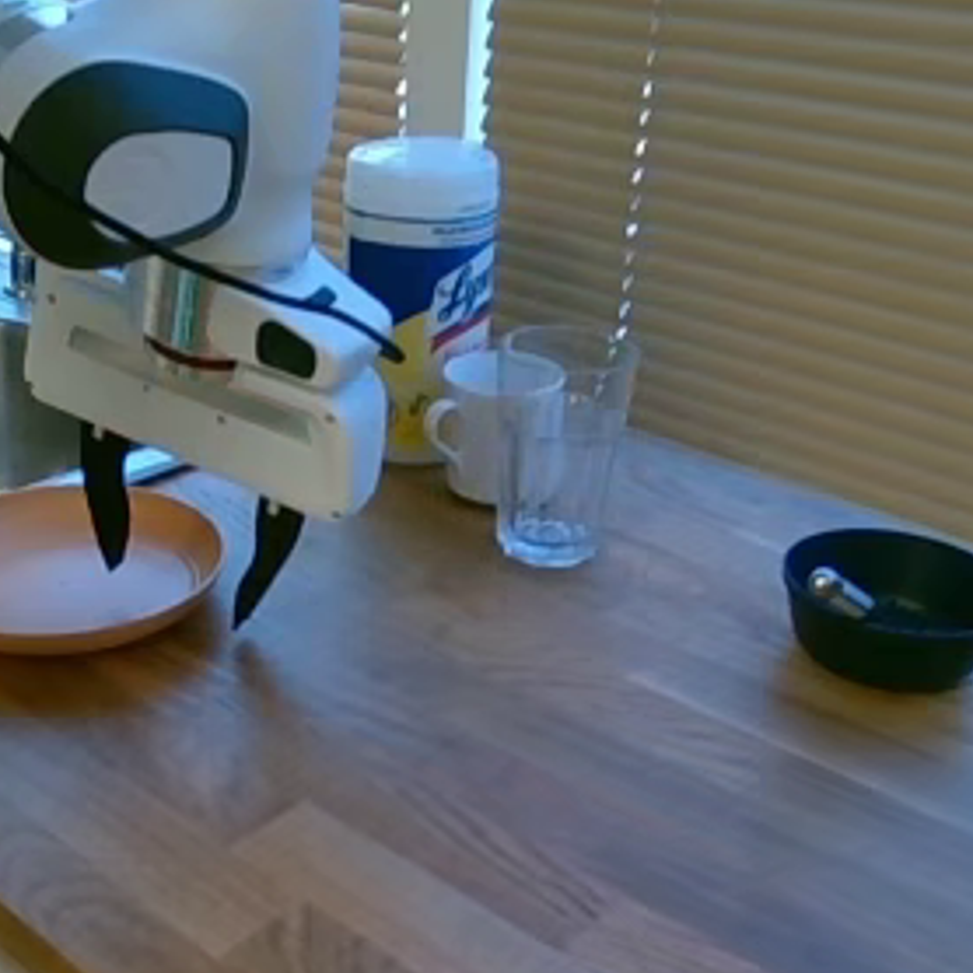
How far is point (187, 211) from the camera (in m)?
0.565
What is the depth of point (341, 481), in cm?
67.5
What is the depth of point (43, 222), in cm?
54.2
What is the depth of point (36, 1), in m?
0.552
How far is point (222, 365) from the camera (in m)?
0.669
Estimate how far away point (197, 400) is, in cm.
69.5
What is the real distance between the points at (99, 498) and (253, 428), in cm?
12.4
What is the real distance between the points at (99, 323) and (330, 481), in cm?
14.3
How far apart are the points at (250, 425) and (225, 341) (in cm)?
5.5
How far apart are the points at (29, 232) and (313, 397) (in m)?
0.159
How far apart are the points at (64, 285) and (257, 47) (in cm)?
17.9
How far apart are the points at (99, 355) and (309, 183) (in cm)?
15.0
